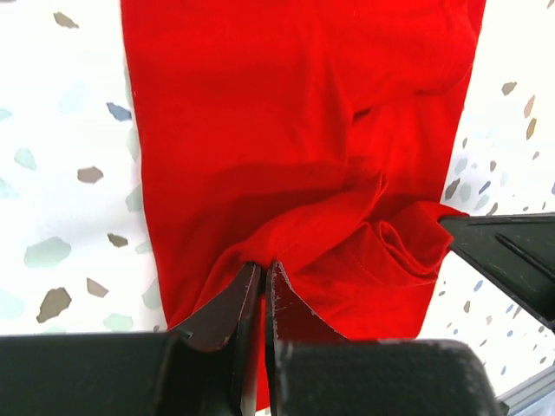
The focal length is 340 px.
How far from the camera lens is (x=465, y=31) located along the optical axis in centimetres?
19.9

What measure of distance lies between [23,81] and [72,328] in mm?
120

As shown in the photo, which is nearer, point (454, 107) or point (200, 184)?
point (200, 184)

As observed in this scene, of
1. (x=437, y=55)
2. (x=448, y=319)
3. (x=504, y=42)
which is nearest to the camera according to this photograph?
(x=437, y=55)

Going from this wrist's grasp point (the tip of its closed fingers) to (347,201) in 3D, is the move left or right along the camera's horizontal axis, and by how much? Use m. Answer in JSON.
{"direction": "right", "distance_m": 0.045}

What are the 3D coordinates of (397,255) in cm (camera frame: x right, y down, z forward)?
(6.5, 2.5, 19.1)

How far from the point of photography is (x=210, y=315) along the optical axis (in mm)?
84

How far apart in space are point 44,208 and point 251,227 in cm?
9.8

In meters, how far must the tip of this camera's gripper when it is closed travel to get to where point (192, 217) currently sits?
0.05

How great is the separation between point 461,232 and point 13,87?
9.40 inches

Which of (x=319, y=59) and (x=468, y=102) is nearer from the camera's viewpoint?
(x=319, y=59)

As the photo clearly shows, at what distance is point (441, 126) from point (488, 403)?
0.23m

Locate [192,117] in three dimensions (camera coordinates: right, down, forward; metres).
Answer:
(-0.043, -0.044, 0.160)

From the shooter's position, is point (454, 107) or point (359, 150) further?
point (454, 107)

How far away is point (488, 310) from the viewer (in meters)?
0.39

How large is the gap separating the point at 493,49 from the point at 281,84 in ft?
0.61

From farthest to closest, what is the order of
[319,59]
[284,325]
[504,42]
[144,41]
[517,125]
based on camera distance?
[517,125] > [504,42] > [319,59] > [144,41] > [284,325]

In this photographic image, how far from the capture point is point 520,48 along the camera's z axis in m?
0.26

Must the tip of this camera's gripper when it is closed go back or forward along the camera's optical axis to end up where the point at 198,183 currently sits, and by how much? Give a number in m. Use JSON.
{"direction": "forward", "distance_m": 0.023}

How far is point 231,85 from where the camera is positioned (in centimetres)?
16.2

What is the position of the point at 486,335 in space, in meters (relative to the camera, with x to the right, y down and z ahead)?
(0.250, 0.153, 0.410)

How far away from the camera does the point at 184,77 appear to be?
0.15m

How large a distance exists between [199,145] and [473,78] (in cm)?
21.1

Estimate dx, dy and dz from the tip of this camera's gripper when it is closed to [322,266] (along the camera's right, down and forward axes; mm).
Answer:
(32, 10, 59)

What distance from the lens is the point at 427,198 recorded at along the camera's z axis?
24.5 cm

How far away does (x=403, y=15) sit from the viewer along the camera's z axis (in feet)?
0.60

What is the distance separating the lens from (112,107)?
14.9cm
